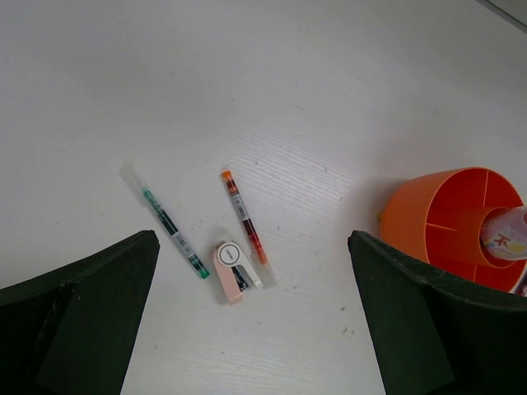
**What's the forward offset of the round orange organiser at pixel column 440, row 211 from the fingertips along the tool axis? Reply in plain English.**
Measured along the approach axis, the fingertips are short of the round orange organiser at pixel column 440, row 211 by 0.14 m.

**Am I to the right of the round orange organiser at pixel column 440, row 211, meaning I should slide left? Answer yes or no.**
no

